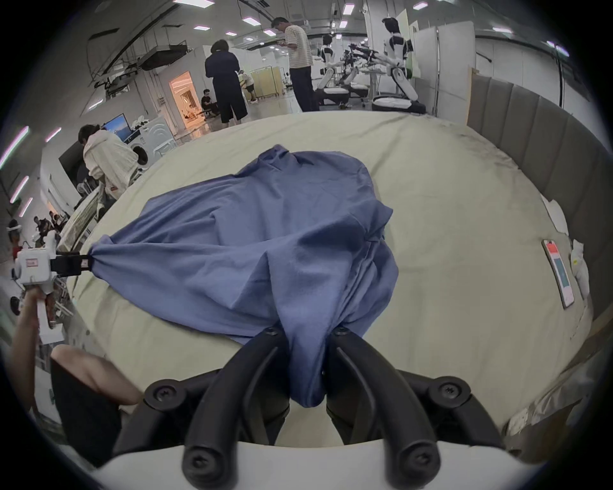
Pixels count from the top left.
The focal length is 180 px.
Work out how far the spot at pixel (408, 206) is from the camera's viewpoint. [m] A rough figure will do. 0.26 m, roughly.
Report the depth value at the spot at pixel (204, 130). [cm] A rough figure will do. Approximately 372 cm.
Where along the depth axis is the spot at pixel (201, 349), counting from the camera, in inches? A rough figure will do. Roughly 7 in from the viewpoint.
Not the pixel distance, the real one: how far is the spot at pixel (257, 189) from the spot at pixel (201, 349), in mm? The distance is about 255 mm.
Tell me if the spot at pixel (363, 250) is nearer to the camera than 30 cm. yes
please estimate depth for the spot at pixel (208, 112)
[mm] I'd estimate 4860 mm.
